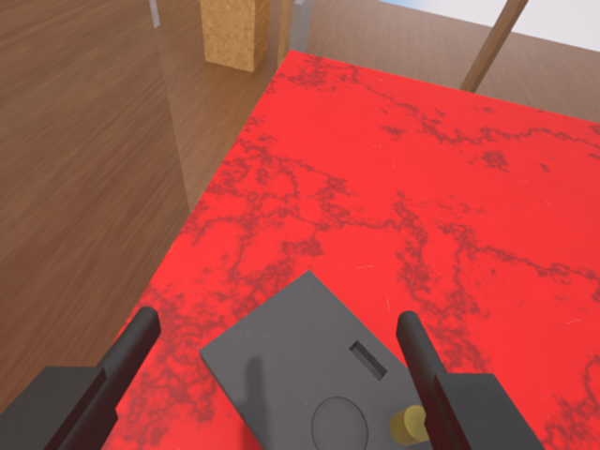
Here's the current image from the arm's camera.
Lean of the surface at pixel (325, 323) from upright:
90°
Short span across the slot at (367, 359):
1 cm
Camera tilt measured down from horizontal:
50°
